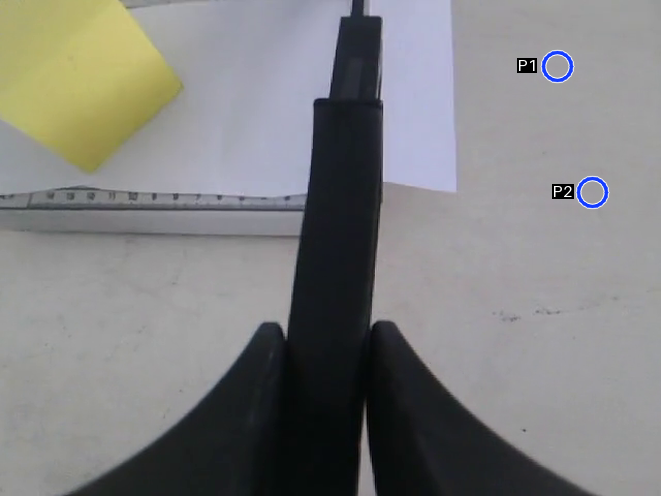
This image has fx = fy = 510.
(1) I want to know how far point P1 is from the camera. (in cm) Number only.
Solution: 25.4
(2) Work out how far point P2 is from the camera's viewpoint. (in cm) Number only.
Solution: 23.3
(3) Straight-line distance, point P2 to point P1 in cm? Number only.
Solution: 6.7
